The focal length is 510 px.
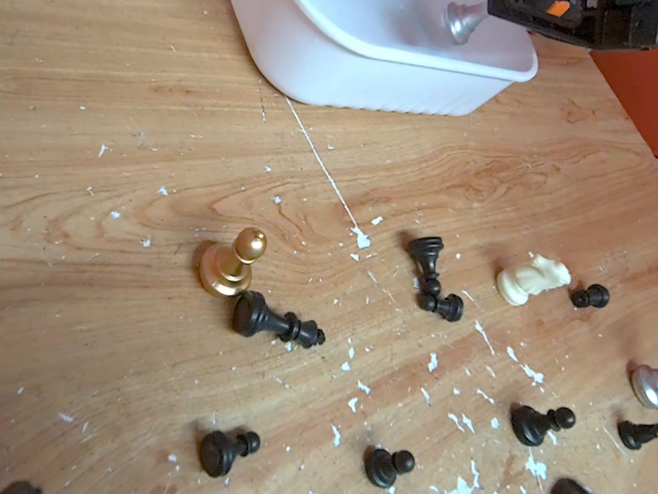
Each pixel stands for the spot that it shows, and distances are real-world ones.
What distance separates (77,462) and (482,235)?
0.959 ft

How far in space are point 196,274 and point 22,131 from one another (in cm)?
9.6

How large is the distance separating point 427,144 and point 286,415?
23.0cm

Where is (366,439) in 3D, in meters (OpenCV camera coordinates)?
(0.017, 0.085, 0.250)

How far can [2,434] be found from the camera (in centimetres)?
16.7

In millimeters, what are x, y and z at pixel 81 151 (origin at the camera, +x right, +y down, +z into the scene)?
(-113, -41, 223)

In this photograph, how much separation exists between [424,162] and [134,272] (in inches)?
9.13

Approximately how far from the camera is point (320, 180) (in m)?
0.305

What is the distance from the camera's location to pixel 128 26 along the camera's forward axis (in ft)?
0.875

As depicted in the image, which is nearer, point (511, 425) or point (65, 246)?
point (65, 246)

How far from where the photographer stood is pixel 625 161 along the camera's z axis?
59.7cm

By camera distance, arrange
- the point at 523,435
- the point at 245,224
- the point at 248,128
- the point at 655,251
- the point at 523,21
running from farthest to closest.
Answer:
1. the point at 655,251
2. the point at 523,21
3. the point at 523,435
4. the point at 248,128
5. the point at 245,224

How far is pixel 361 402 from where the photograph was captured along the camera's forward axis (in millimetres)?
258

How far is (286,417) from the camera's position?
23.0cm

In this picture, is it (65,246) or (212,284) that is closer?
(65,246)

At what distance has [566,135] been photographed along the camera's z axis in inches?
21.13

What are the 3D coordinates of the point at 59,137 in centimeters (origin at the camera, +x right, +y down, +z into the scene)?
(-12.2, -4.7, 21.9)

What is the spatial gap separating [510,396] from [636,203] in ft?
1.147

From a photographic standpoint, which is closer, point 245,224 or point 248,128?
point 245,224

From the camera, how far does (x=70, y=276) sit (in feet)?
0.653

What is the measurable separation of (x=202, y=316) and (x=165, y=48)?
148 millimetres

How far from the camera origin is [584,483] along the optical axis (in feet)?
1.078

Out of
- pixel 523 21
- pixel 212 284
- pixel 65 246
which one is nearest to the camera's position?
pixel 65 246
